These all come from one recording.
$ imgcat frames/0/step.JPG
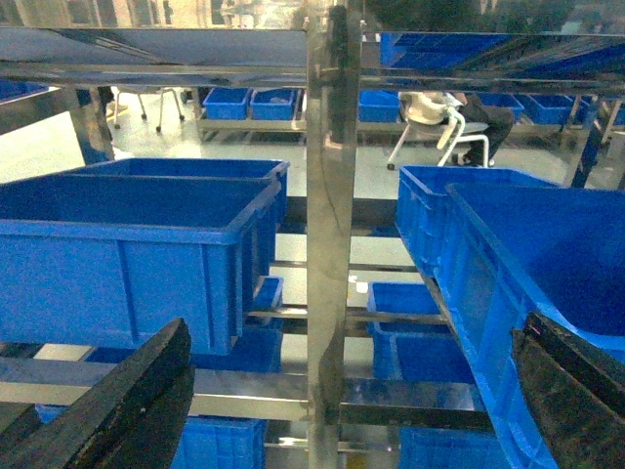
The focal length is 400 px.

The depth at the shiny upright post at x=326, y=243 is 406 millimetres.
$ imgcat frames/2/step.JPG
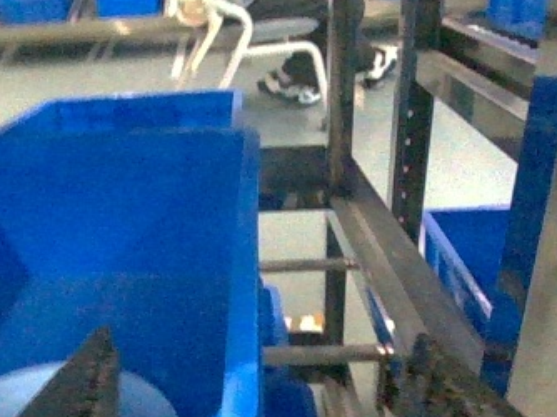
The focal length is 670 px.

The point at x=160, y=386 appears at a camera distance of 571 millimetres.
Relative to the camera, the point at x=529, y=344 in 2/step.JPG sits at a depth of 357 millimetres.
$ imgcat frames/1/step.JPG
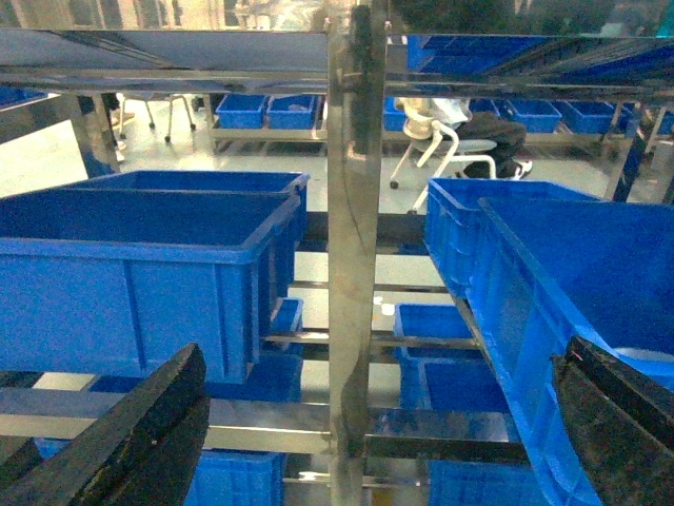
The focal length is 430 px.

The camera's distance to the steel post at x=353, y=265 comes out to 341 millimetres.
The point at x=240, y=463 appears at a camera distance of 682 millimetres.
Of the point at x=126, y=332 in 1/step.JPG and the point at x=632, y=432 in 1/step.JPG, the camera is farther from the point at x=126, y=332 in 1/step.JPG.
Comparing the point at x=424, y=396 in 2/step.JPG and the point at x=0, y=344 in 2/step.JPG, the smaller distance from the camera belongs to the point at x=424, y=396 in 2/step.JPG.
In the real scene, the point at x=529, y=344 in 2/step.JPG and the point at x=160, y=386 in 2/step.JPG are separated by 324 millimetres, point to point.
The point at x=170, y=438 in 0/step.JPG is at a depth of 89 millimetres.
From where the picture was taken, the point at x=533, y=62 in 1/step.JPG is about 491 millimetres away.
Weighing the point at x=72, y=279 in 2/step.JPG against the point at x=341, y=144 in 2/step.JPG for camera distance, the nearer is the point at x=72, y=279 in 2/step.JPG.
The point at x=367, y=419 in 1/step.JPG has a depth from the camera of 503 millimetres.
